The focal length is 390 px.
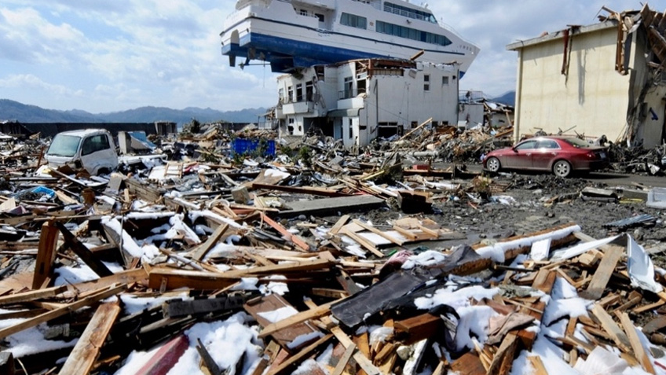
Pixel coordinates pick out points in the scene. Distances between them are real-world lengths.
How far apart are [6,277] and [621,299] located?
7.40 metres

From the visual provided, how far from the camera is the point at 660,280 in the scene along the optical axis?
14.3 feet

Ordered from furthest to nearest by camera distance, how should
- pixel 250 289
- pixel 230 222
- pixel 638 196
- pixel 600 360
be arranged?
pixel 638 196 → pixel 230 222 → pixel 250 289 → pixel 600 360

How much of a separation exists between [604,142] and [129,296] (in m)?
17.3

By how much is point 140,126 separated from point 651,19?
141ft

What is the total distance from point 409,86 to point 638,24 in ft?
52.6

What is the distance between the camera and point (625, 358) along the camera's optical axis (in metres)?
3.09

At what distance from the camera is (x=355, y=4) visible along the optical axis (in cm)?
4019

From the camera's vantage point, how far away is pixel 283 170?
1376 cm

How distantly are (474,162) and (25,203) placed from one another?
17.1 m

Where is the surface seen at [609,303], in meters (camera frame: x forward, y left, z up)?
(4.02, -2.98, -1.22)

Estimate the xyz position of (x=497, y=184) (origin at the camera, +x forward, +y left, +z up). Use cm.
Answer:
(1211, -535, 13)

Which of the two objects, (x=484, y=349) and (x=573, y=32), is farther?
(x=573, y=32)

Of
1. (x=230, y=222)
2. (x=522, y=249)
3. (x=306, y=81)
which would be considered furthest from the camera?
(x=306, y=81)

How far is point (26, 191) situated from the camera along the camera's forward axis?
10130 millimetres

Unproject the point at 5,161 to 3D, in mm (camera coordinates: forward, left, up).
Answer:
(17330, 13582, 1194)

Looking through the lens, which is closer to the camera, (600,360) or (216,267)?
(600,360)

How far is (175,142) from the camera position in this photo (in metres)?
24.9

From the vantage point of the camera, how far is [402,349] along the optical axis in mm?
3402

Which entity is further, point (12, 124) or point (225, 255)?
point (12, 124)

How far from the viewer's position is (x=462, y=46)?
4819cm

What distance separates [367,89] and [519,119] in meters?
11.2

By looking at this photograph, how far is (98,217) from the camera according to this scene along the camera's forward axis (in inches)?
284
